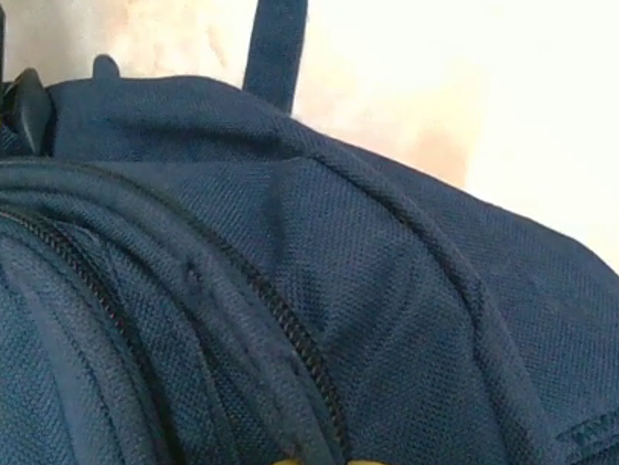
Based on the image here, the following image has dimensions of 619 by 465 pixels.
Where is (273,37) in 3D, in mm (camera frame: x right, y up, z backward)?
(-14, 75, -237)

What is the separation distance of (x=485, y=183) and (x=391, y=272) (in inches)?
2.70

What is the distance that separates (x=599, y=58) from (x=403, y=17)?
6.7 cm

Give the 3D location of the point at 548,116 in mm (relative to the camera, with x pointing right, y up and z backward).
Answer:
(72, 35, -180)

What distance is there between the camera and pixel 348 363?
0.422 ft

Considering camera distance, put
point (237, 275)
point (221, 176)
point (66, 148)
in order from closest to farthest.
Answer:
point (237, 275), point (221, 176), point (66, 148)

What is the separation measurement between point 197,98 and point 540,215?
0.106m

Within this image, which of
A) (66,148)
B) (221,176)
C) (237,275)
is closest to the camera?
(237,275)

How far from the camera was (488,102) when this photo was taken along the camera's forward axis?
0.190m

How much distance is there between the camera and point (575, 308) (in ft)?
0.460

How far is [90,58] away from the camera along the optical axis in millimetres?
290

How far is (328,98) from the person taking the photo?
0.221 metres

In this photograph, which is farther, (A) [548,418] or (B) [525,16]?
(B) [525,16]

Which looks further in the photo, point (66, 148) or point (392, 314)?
point (66, 148)

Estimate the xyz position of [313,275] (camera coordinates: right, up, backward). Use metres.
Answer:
(0.001, -0.009, -0.132)

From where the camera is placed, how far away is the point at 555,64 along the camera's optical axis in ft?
0.596

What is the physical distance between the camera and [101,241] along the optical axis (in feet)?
0.392

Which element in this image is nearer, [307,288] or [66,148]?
[307,288]

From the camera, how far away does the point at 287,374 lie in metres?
0.094

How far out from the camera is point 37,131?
0.682ft

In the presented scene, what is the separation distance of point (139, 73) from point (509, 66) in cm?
16.2

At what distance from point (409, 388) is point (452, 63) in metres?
0.117
